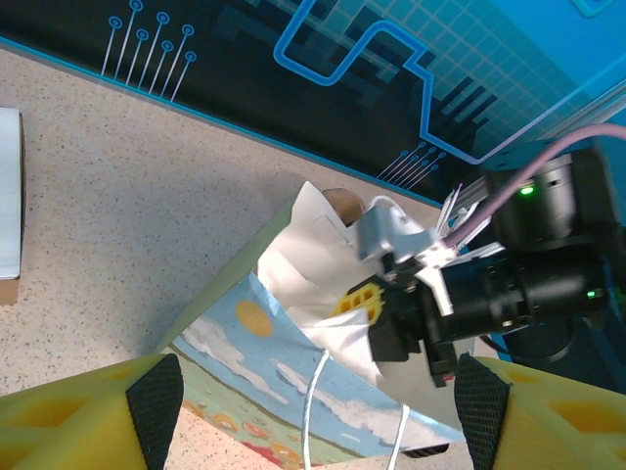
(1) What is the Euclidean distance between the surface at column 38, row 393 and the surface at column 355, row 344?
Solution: 9.7 inches
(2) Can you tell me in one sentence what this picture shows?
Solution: A black robot arm is reaching into the opening of a decorated paper bag on a speckled surface, with my own yellow gripper fingers at the bottom edge of the view.
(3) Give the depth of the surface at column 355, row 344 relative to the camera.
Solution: 11.6 inches
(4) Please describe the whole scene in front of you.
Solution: A paper bag printed with a blue sky, clouds and flowers sits on a pale speckled surface, its white cord handle hanging down the front. A black robot arm with small green lights reaches in from the right, with something yellow by its gripper at the bag's opening. Behind them is a blue and black panel with a circuit-like pattern, and my two yellow fingers show at the lower corners.
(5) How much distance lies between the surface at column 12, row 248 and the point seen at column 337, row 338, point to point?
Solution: 12.2 inches
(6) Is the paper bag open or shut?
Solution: The paper bag is open.
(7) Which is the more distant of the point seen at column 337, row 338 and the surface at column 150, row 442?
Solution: the point seen at column 337, row 338
